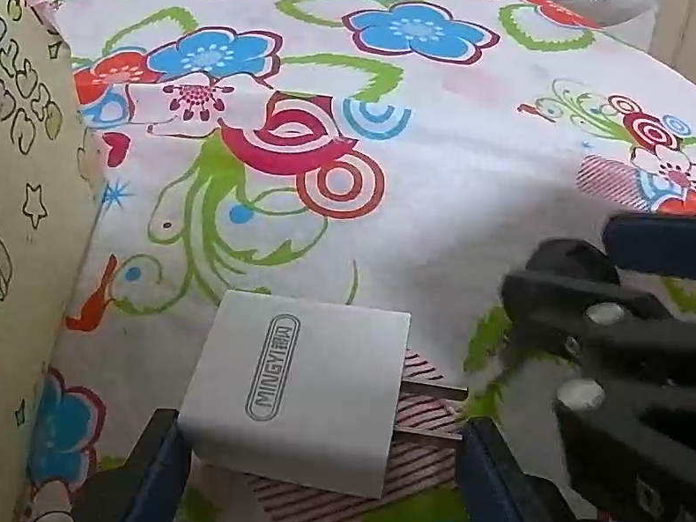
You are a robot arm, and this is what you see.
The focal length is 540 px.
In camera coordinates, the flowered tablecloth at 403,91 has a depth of 22.6 centimetres.
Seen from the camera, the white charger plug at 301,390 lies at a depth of 11.1 centimetres.
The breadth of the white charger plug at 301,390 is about 4.4 centimetres.
